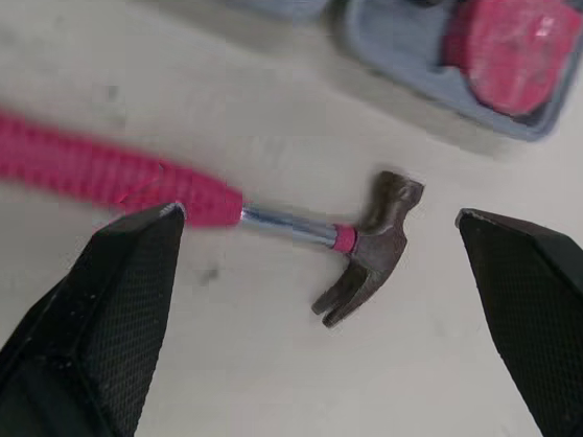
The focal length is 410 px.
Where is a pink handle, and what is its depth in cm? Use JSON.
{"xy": [3, 146], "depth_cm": 12.1}
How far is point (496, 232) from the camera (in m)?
0.09
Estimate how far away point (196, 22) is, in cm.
14.0
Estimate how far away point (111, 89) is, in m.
0.14
